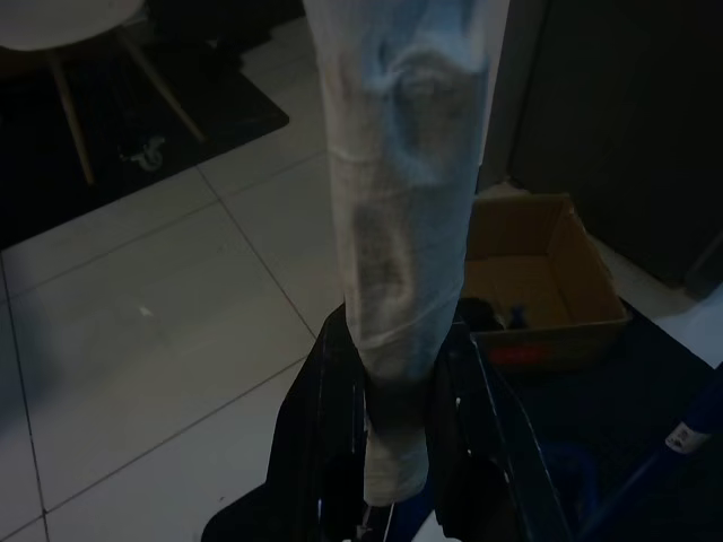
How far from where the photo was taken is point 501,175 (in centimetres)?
105.6

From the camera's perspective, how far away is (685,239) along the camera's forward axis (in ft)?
2.553

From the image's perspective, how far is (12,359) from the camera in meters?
0.894

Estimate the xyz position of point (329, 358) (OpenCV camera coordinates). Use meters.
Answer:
(-0.005, 0.013, 0.072)

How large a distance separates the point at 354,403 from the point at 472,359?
2.1 centimetres

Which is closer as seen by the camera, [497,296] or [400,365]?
[400,365]

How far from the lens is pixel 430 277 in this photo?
64 mm

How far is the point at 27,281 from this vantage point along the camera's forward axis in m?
1.012

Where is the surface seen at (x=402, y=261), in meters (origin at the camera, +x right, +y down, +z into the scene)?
(0.006, -0.002, 0.062)

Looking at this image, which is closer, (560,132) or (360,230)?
(360,230)

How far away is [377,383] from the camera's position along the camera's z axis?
76 mm

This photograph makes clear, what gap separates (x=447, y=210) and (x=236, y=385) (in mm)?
836

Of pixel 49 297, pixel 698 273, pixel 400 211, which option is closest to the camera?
pixel 400 211

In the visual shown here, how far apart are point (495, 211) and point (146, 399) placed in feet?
2.423

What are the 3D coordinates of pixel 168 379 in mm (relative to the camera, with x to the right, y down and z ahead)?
(-366, 200, 845)

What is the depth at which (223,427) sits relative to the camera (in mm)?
792

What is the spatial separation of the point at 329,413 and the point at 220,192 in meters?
1.143

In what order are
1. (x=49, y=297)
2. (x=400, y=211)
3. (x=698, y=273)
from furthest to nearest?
1. (x=49, y=297)
2. (x=698, y=273)
3. (x=400, y=211)

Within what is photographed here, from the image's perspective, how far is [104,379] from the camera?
85.5cm

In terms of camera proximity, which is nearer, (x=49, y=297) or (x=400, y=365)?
(x=400, y=365)

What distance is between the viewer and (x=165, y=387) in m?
0.836

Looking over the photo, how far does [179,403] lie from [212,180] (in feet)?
1.930

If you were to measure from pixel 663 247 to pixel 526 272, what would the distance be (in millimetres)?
244
